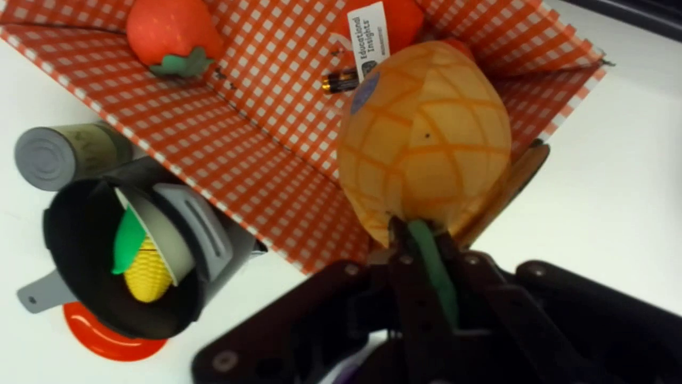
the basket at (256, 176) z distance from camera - 25 cm
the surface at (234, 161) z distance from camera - 25 cm
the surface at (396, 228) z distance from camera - 15 cm
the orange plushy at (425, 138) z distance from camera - 14 cm
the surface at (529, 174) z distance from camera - 18 cm
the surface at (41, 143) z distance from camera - 25 cm
